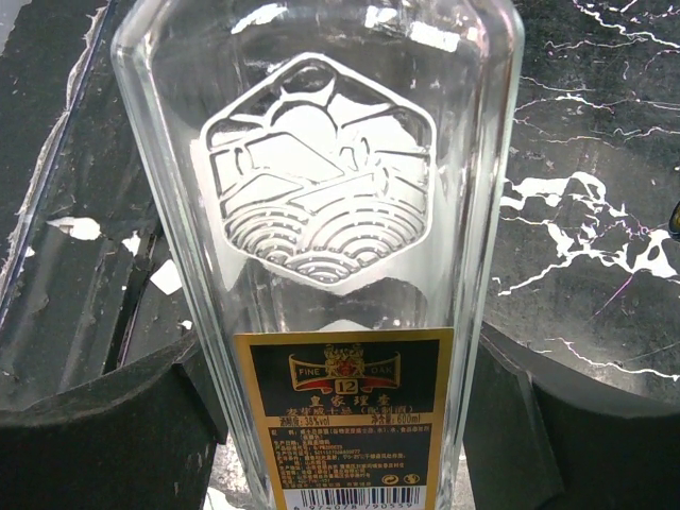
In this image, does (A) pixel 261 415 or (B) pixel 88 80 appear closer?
(A) pixel 261 415

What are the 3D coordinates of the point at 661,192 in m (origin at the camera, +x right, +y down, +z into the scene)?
(0.181, -0.035, 0.253)

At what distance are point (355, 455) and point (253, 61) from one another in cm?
8.3

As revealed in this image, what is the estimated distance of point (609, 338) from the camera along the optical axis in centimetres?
23.0

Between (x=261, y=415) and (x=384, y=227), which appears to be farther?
(x=261, y=415)

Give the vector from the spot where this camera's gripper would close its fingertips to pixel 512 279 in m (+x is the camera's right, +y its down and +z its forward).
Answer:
(0.089, -0.007, 0.092)

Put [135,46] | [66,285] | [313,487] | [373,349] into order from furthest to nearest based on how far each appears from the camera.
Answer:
[66,285], [313,487], [373,349], [135,46]

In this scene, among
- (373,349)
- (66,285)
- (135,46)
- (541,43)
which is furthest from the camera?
(541,43)

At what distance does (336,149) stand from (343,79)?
0.010 metres

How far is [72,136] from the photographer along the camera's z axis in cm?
27.6

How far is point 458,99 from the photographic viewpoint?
6.8cm

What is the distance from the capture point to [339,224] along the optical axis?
0.076 metres

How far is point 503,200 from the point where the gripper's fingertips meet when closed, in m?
0.148

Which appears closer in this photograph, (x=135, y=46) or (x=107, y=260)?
(x=135, y=46)

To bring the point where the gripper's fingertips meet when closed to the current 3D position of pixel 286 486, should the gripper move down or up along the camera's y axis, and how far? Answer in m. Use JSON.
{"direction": "down", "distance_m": 0.034}

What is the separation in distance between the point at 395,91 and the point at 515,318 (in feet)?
0.639

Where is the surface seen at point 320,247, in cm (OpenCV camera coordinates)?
(-0.3, -0.1, 7.7)

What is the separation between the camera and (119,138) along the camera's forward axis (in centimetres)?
27.7

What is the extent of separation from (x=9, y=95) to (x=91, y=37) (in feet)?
0.201

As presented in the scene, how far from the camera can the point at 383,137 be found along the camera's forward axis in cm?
7.0

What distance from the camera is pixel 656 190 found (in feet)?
0.832

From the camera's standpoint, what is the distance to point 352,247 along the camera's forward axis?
0.078m

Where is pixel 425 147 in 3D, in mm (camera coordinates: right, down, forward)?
(13, -17, 71)

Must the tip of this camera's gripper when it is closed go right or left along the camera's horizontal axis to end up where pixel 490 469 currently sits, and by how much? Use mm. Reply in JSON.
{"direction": "right", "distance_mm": 32}

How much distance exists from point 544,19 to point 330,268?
295mm

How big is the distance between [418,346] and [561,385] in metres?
0.027

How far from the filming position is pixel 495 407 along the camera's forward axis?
0.097 m
